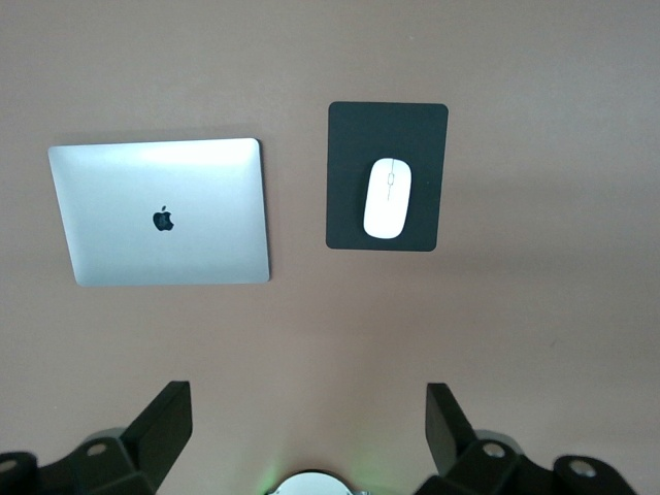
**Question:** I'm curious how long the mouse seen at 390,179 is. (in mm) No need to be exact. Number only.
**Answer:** 114

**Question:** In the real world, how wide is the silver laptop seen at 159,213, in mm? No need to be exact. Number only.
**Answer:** 211

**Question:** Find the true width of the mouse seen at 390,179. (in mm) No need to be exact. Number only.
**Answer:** 56

